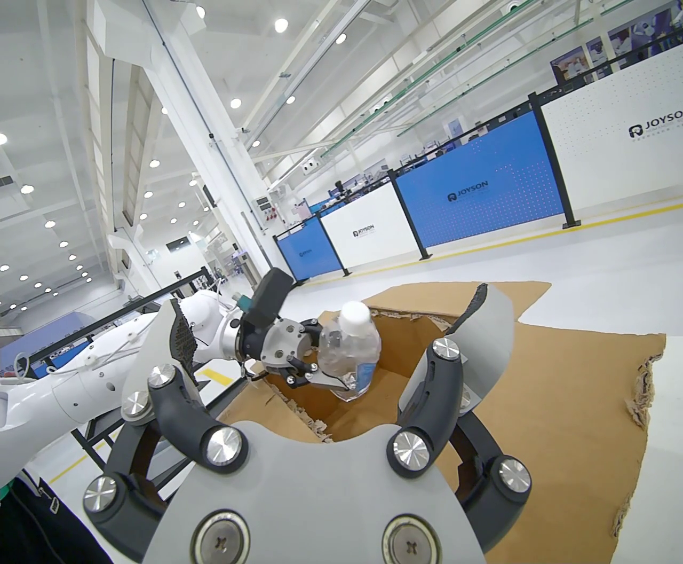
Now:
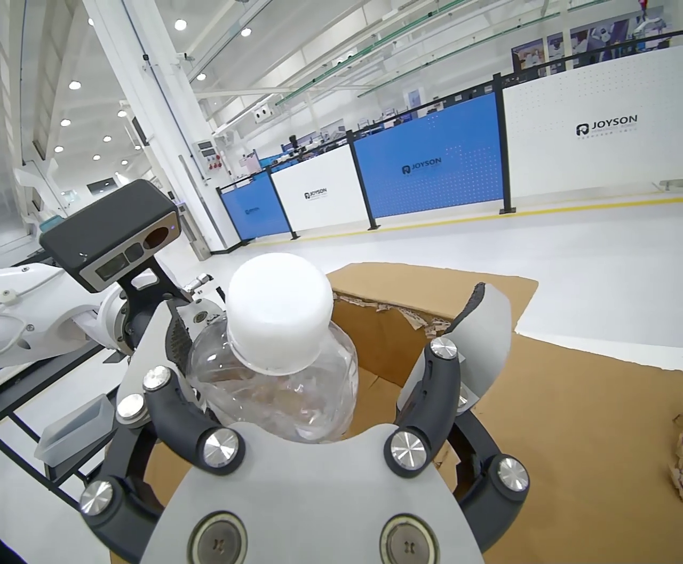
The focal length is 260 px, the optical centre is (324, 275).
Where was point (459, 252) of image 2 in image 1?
[519, 274]
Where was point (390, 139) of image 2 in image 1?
[433, 170]
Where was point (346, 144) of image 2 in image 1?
[389, 181]
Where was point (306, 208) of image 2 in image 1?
[356, 245]
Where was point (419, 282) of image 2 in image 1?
[450, 296]
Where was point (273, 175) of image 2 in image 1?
[322, 219]
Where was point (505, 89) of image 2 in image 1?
[543, 105]
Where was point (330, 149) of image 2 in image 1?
[374, 188]
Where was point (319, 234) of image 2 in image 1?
[370, 269]
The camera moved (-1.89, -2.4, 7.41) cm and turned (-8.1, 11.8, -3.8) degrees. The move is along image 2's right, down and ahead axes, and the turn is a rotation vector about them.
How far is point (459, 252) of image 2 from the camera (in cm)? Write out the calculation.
Match in image 1: (519, 274)
Lens distortion: too large to triangulate
Depth by eye ~ 206.0 cm
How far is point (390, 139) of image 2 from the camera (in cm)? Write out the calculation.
Match in image 1: (433, 170)
Lens distortion: small
With the camera's turn undone = (433, 170) rotated by (8.1, -11.8, 3.8) degrees = (387, 139)
Parallax in x = 387 - 390 = -3 px, too small to triangulate
Depth by eye ~ 269.9 cm
